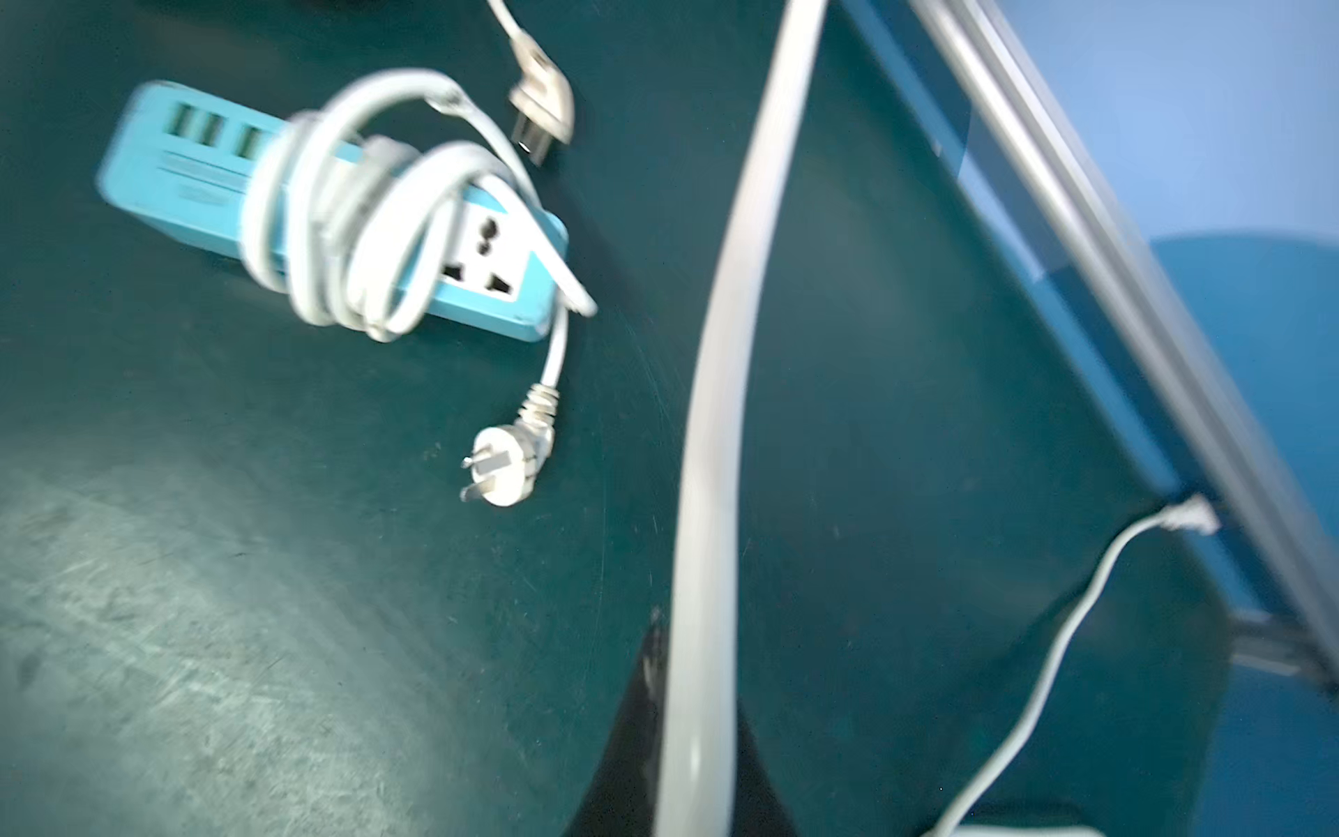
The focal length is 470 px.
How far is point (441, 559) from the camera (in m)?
0.226
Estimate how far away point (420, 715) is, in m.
0.212
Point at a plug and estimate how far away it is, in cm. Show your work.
Position in the image: (509, 455)
Edge pixels: (480, 431), (544, 461)
Size in the image = sqrt((544 - 480)**2 + (461 - 431)**2) = 71 px
Physical size ~ 3.3 cm
Depth = focal length * physical size / size in the image = 470 * 3.3 / 71 = 21.8 cm
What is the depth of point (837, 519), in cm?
31.6
